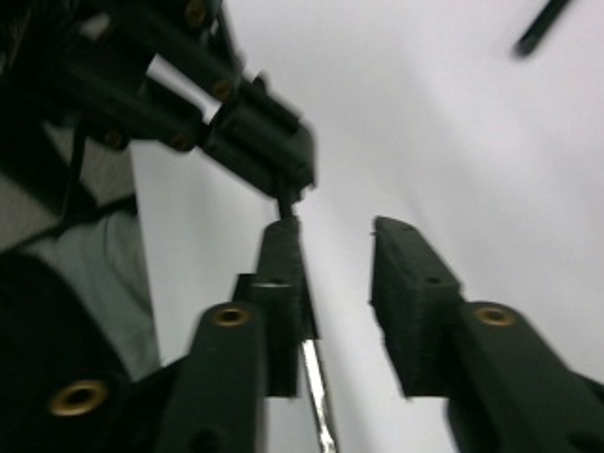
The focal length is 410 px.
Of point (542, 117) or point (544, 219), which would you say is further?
point (542, 117)

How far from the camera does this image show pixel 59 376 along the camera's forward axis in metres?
0.27

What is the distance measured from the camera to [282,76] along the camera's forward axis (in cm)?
27.8

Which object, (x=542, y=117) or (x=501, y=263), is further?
(x=542, y=117)

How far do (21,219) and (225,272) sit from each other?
0.86m

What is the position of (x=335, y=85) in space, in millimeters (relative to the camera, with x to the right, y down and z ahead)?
(22, -92, 268)

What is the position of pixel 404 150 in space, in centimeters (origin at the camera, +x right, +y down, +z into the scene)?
(6.1, -4.5, 24.3)

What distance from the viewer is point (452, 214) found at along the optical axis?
223mm

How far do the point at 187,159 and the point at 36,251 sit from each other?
0.23 m

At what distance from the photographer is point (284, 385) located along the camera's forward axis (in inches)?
3.16

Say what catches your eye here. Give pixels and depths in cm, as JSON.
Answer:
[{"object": "black make-up brush", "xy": [540, 25], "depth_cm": 25.1}]

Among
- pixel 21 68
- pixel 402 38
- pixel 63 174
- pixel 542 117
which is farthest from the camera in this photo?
pixel 63 174

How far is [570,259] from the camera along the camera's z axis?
205 millimetres

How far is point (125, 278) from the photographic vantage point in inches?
13.74

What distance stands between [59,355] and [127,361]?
0.170 feet

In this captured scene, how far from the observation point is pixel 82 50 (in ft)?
0.39

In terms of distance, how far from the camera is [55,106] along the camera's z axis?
0.403 ft

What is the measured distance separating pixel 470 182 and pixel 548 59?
100mm
